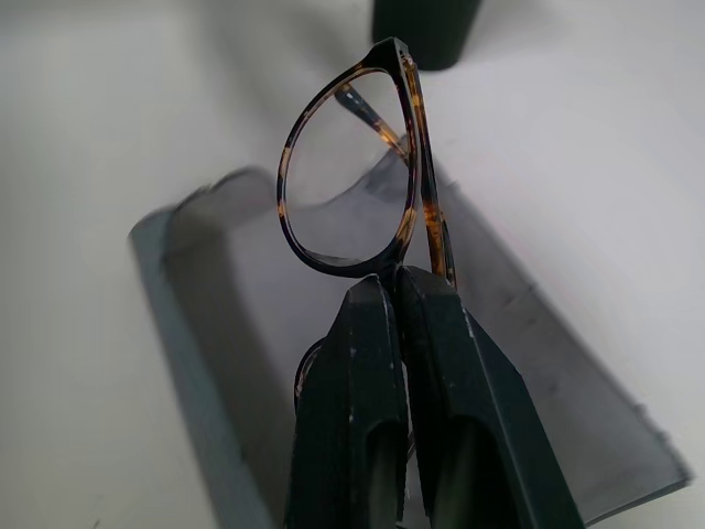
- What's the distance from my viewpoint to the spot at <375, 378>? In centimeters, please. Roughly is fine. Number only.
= 6
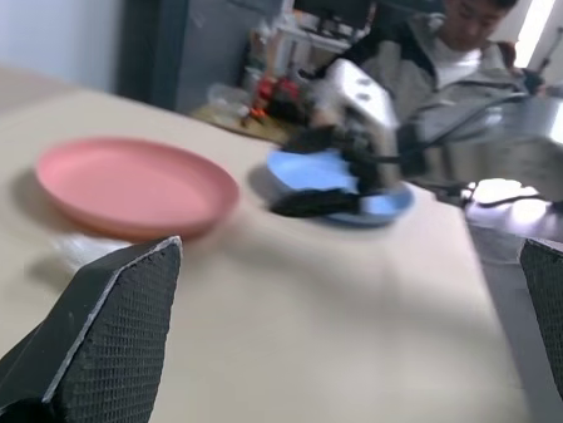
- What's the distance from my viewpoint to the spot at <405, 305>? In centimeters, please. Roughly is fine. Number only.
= 43
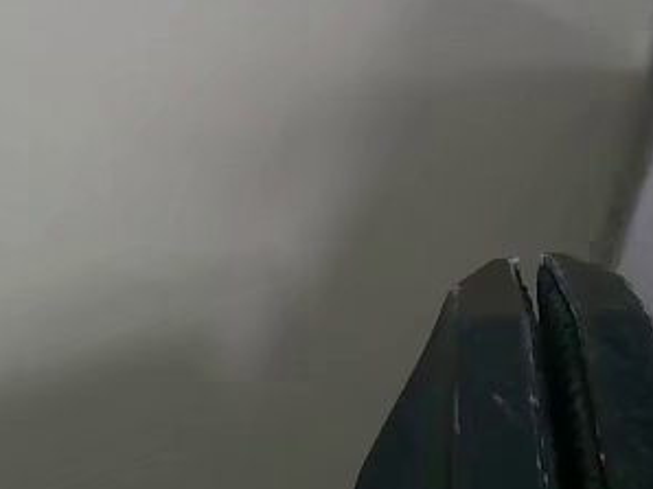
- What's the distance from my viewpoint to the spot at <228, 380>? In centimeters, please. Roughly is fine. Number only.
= 12
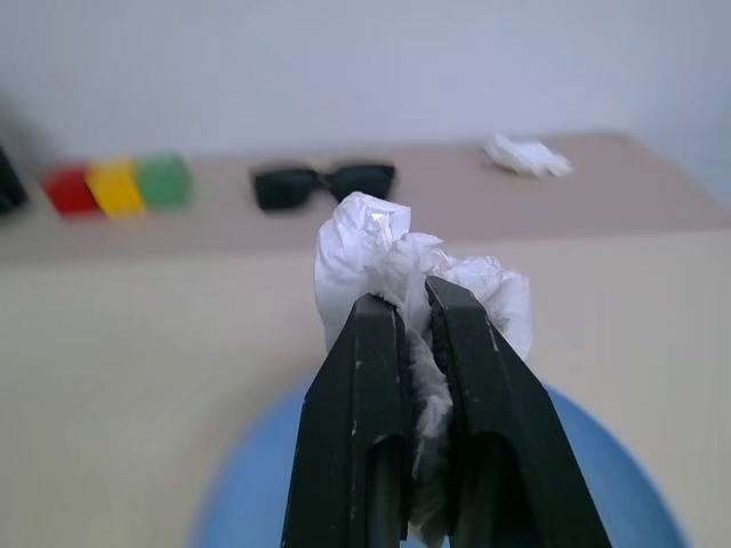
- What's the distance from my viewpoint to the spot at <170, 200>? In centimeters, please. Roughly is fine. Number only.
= 43
